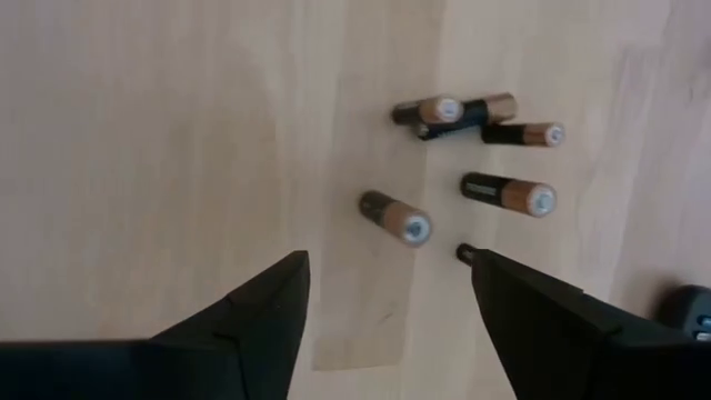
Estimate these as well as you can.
do i go right to grab the copper-topped battery at (x=544, y=135)?
A. Yes B. No
-> A. Yes
Would moving the gripper 0.7 inches in its pointing direction leave it still before the copper-topped battery at (x=544, y=135)?
A. No B. Yes
-> B. Yes
